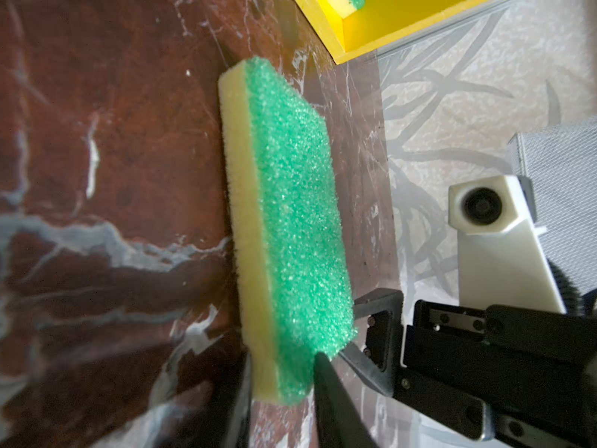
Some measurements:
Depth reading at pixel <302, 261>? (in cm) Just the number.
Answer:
10.2
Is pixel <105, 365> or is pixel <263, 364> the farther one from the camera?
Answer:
pixel <263, 364>
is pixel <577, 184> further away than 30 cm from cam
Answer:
yes
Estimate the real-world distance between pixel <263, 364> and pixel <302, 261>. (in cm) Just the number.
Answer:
3.7
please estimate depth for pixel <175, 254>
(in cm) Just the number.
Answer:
7.6
